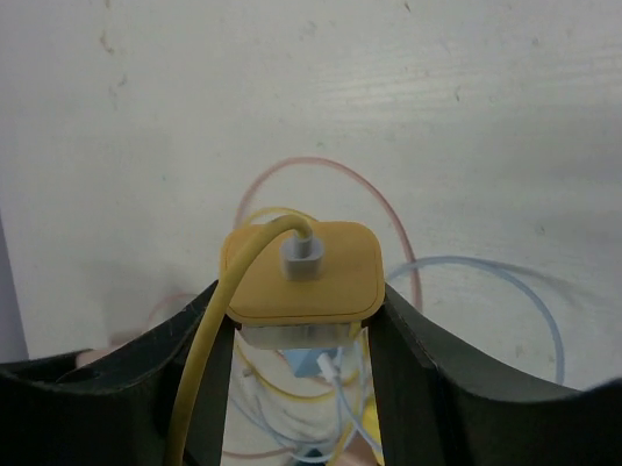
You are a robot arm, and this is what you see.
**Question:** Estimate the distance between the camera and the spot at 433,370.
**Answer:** Roughly 0.077 metres

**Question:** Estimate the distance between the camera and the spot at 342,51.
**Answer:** Roughly 0.258 metres

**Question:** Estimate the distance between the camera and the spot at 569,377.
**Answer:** Roughly 0.223 metres

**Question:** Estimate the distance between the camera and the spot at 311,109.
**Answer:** Roughly 0.279 metres

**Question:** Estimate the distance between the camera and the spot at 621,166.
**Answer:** Roughly 0.194 metres

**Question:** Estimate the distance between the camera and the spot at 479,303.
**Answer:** Roughly 0.242 metres

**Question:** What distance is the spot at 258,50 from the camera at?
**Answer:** Roughly 0.292 metres

